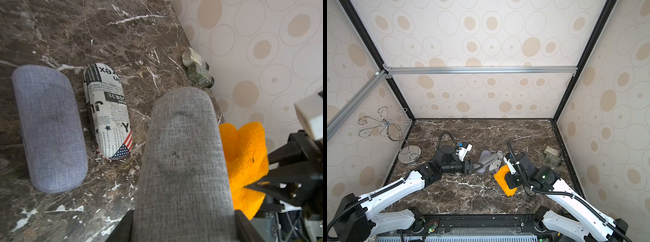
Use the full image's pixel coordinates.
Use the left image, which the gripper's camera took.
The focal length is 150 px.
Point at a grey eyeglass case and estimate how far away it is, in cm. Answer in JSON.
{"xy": [184, 150], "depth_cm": 10.1}
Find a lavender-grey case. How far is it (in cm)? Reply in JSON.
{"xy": [49, 127], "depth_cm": 18.5}
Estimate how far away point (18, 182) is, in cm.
18.0
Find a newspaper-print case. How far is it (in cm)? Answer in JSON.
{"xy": [107, 113], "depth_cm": 24.2}
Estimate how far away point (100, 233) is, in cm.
22.4
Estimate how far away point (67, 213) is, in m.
0.204
